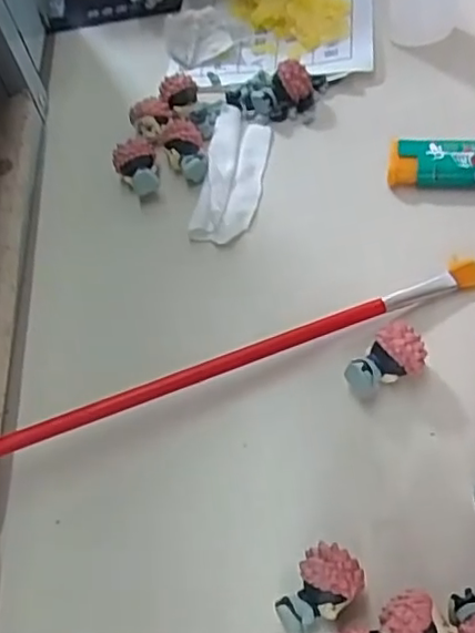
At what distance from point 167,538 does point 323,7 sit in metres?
0.29

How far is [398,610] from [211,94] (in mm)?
262

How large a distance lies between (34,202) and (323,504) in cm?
19.3

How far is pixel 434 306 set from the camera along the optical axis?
26.3cm

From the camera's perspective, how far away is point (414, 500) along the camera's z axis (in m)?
0.23

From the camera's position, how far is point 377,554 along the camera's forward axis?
0.21 m

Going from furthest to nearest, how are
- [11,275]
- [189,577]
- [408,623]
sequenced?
[11,275], [189,577], [408,623]

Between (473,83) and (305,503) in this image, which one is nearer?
(305,503)

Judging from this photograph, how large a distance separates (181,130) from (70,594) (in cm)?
20.3

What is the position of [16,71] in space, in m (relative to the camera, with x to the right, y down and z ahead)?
(-0.109, -0.121, 0.336)

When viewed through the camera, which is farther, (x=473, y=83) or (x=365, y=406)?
(x=473, y=83)

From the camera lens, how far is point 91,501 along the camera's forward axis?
0.789 ft

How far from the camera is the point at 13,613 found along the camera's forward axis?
22.1cm

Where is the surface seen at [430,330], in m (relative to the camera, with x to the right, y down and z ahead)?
(0.074, 0.006, 0.258)

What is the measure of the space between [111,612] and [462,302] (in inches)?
6.75

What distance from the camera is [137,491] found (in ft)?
0.79

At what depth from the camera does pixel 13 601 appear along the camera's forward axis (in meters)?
0.22

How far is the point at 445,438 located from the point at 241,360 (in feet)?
0.25

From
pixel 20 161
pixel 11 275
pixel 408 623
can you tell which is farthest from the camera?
pixel 20 161

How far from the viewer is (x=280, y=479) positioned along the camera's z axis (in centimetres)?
23.5

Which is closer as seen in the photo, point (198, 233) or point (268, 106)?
point (198, 233)

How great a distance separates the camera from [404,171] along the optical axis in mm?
296

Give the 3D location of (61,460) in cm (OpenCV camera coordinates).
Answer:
(-6.7, 5.5, 25.2)
